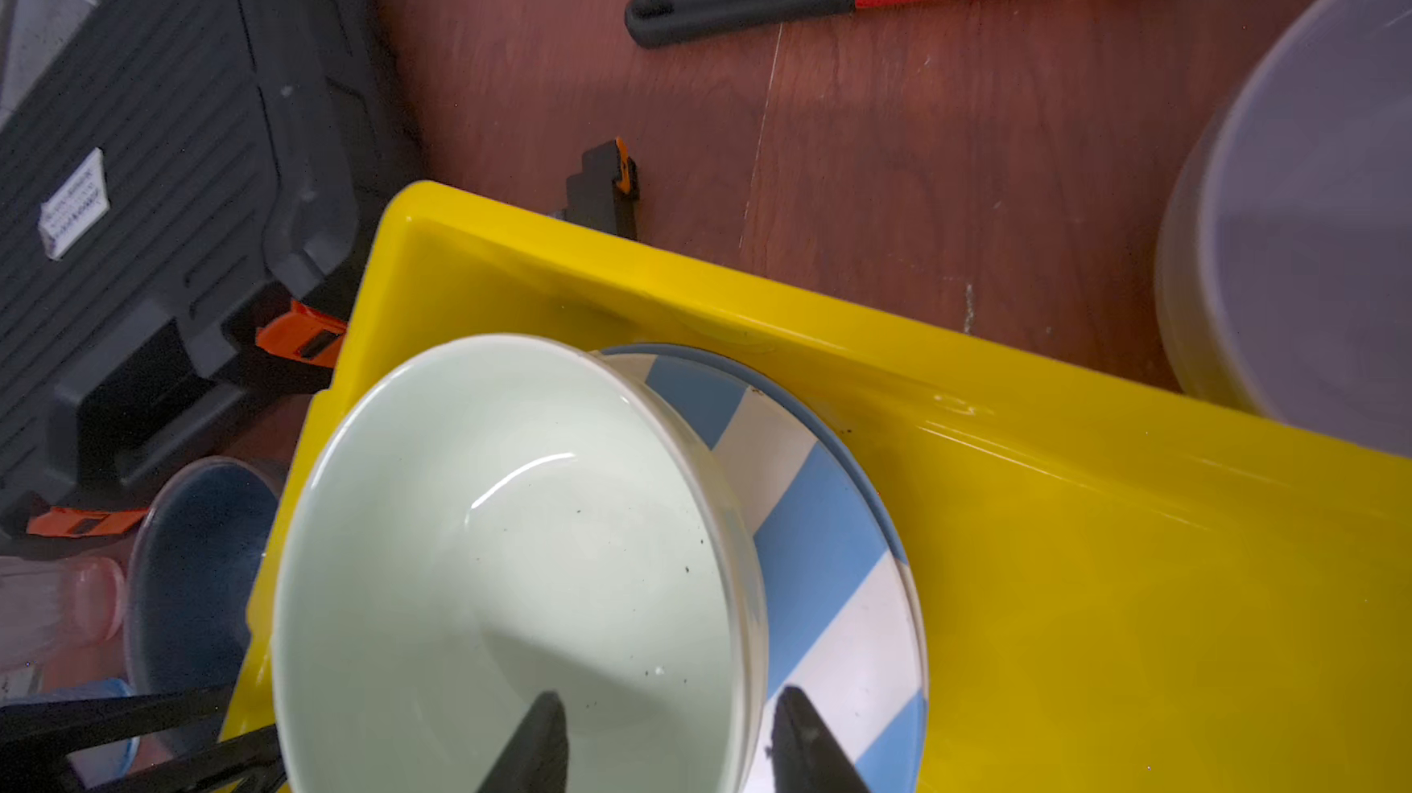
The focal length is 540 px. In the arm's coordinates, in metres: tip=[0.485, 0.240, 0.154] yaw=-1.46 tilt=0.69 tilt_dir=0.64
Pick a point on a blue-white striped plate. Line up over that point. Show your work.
Blue-white striped plate: at (842, 612)
Where the gripper would land: (772, 602)
Gap right in the image: about 0.023 m
Gap up in the image: about -0.001 m
Image right, in the arm's axes = (cos(yaw), sin(yaw)) = (cos(-1.46), sin(-1.46)) = (0.111, -0.994)
Image up, in the arm's axes = (-sin(yaw), cos(yaw)) = (0.994, 0.111)
Move = gap right * image right + gap up * image up = 0.023 * (0.111, -0.994) + (-0.001) * (0.994, 0.111) = (0.002, -0.023) m
New position = tip + move = (0.485, 0.240) + (0.002, -0.023) = (0.487, 0.217) m
Length of the move = sqrt(0.002^2 + (-0.023)^2) = 0.023 m
Already lined up (within 0.02 m)? 0.023 >= 0.02, so no
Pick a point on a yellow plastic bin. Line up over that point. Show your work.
Yellow plastic bin: at (1196, 589)
Where the gripper would land: (772, 602)
Gap right in the image: about 0.129 m
Gap up in the image: about 0.006 m
Image right, in the arm's axes = (cos(yaw), sin(yaw)) = (cos(-1.46), sin(-1.46)) = (0.111, -0.994)
Image up, in the arm's axes = (-sin(yaw), cos(yaw)) = (0.994, 0.111)
Move = gap right * image right + gap up * image up = 0.129 * (0.111, -0.994) + 0.006 * (0.994, 0.111) = (0.020, -0.128) m
New position = tip + move = (0.485, 0.240) + (0.020, -0.128) = (0.505, 0.112) m
Length of the move = sqrt(0.020^2 + (-0.128)^2) = 0.130 m
Already lined up (within 0.02 m)? 0.130 >= 0.02, so no
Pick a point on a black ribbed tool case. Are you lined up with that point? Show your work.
Black ribbed tool case: at (177, 193)
Where the gripper would land: (772, 602)
Gap right in the image: about -0.305 m
Gap up in the image: about 0.180 m
Image right, in the arm's axes = (cos(yaw), sin(yaw)) = (cos(-1.46), sin(-1.46)) = (0.111, -0.994)
Image up, in the arm's axes = (-sin(yaw), cos(yaw)) = (0.994, 0.111)
Move = gap right * image right + gap up * image up = -0.305 * (0.111, -0.994) + 0.180 * (0.994, 0.111) = (0.145, 0.323) m
New position = tip + move = (0.485, 0.240) + (0.145, 0.323) = (0.630, 0.563) m
Length of the move = sqrt(0.145^2 + 0.323^2) = 0.354 m
Lined up (within 0.02 m)? 0.354 >= 0.02, so no
